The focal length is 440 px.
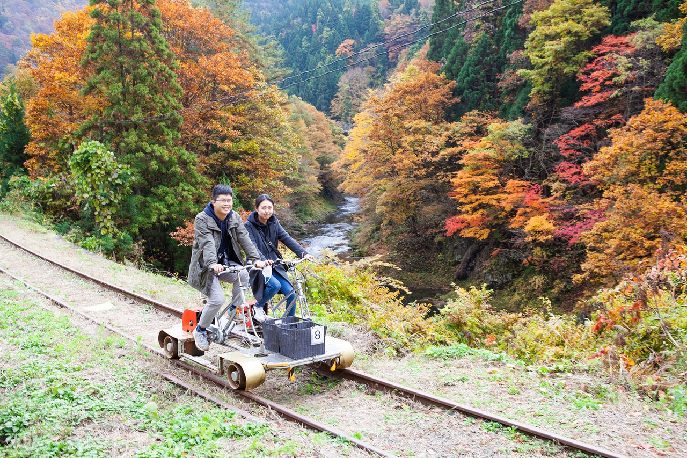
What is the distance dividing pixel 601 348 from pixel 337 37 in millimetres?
64474

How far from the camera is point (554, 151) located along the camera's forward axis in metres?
16.2

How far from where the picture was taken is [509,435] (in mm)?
3662

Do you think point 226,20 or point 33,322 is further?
point 226,20

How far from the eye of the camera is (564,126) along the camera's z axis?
51.2 ft

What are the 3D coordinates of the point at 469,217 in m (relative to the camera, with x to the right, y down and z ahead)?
(4.85, -0.45, 16.78)

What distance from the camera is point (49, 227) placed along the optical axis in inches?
667

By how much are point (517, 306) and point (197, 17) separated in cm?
1806

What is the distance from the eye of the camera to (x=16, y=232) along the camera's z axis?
14.9m

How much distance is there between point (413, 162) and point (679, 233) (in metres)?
11.8

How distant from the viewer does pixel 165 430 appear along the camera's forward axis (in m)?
3.71

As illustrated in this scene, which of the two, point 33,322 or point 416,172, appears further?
point 416,172

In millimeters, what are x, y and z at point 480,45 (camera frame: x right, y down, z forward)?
(6676, -8936, 21312)

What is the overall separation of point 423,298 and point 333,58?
45.3 metres

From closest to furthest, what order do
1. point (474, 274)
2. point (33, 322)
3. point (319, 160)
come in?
point (33, 322) < point (474, 274) < point (319, 160)

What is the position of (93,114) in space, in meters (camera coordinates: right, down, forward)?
(-9.55, -4.36, 16.70)

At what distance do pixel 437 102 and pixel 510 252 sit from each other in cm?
827

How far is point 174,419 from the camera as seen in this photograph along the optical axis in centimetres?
389

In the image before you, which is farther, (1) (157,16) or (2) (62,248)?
(1) (157,16)

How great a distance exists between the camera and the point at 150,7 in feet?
56.0

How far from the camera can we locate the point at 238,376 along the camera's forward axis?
444 cm

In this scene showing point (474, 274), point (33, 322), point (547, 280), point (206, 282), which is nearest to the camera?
point (206, 282)

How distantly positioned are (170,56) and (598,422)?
18.3 m
